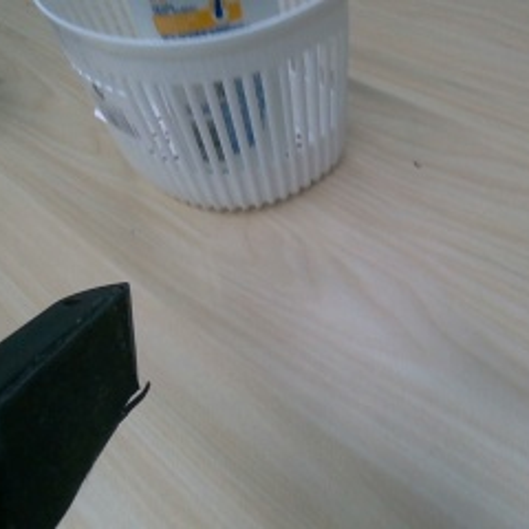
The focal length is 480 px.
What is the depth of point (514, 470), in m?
0.18
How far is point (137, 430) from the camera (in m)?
0.20
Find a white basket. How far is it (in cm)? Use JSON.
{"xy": [219, 104], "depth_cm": 20.7}
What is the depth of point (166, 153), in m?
0.23
